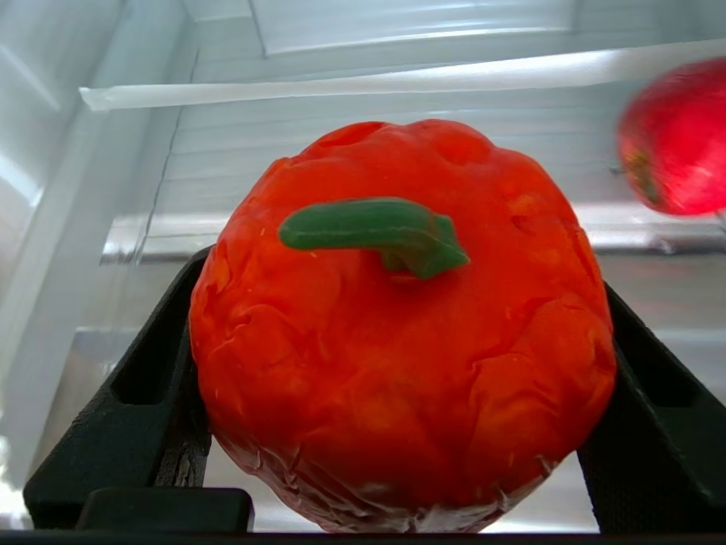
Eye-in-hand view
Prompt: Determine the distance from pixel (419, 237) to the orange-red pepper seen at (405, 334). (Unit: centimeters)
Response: 1.3 centimeters

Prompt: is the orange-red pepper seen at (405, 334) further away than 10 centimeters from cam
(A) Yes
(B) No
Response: B

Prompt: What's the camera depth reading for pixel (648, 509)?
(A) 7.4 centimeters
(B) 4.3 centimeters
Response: A

